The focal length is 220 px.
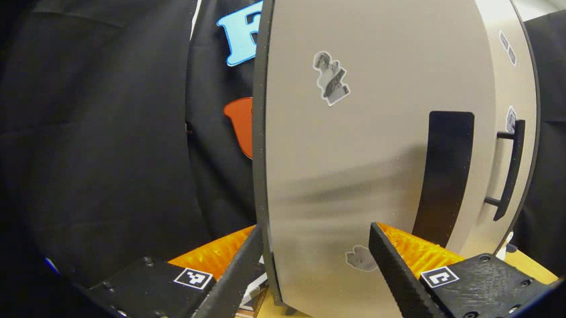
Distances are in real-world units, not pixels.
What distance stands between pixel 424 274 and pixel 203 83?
0.982 m

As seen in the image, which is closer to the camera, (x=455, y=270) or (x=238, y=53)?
(x=455, y=270)

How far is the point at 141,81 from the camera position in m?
0.608

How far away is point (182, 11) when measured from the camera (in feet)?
2.148

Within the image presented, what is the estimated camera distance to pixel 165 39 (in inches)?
25.31

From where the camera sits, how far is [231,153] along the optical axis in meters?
0.942

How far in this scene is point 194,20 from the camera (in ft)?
2.481

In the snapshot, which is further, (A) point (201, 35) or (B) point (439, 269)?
(A) point (201, 35)

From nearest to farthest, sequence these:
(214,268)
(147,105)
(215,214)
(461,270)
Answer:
(461,270) → (214,268) → (147,105) → (215,214)

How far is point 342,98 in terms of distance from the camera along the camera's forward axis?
7.50 inches

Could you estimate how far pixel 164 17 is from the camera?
1.920 feet

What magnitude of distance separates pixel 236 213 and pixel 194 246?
30.2 centimetres

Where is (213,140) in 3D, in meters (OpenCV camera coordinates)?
(-0.310, -0.085, 0.927)

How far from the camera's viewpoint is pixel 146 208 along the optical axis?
684 mm

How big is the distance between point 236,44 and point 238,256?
37.09 inches

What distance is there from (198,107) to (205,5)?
1.959 feet

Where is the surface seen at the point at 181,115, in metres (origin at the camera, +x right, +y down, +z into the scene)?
(-0.440, -0.191, 0.837)

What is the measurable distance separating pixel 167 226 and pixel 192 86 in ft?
2.241

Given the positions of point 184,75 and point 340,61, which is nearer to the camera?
point 340,61

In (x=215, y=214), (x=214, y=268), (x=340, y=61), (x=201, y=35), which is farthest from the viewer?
(x=215, y=214)

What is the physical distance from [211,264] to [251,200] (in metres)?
0.932

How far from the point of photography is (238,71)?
0.842m

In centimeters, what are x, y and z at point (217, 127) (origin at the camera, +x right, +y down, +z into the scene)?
(-28.8, -14.5, 90.9)
